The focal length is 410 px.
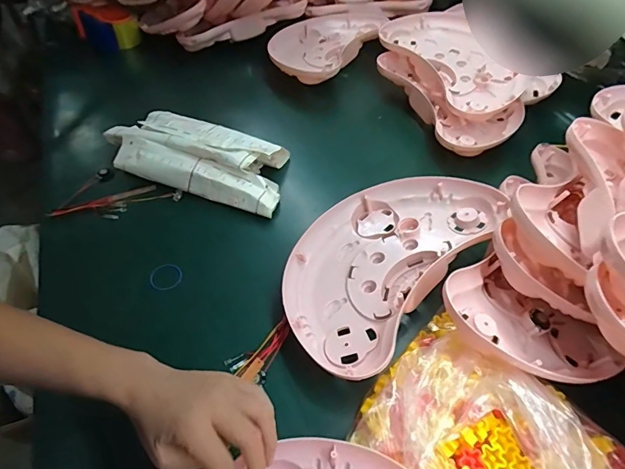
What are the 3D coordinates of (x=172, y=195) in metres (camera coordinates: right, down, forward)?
(-0.238, -0.067, 0.686)

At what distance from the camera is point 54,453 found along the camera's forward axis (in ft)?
4.210

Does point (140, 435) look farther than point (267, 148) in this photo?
No

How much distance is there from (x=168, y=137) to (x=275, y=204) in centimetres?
23.8

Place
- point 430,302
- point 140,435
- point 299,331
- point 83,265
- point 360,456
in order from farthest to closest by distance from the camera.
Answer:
point 83,265
point 430,302
point 299,331
point 360,456
point 140,435

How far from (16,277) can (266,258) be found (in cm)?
47.5

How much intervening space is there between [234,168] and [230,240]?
12.3 centimetres

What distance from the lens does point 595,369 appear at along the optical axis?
479 mm

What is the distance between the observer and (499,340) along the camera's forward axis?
47.3cm

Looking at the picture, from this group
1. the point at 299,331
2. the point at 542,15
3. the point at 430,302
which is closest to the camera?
the point at 299,331

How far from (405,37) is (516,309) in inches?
26.40

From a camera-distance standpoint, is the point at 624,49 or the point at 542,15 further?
the point at 542,15

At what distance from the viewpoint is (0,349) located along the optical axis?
36.1 centimetres

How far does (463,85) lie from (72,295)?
81.9 centimetres

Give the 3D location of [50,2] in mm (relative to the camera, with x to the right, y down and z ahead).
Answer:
(-661, -584, 1016)

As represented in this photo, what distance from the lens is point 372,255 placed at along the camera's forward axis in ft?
1.919

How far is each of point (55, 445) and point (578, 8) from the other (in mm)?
1831

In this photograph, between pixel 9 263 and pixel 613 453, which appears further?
pixel 9 263

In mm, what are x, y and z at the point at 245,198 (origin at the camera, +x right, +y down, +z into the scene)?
(-110, -59, 660)

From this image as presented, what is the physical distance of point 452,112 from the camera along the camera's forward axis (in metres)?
0.788

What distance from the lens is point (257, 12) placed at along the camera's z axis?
975mm

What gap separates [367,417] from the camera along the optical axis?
1.426 feet

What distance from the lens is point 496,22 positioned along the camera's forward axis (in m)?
0.968
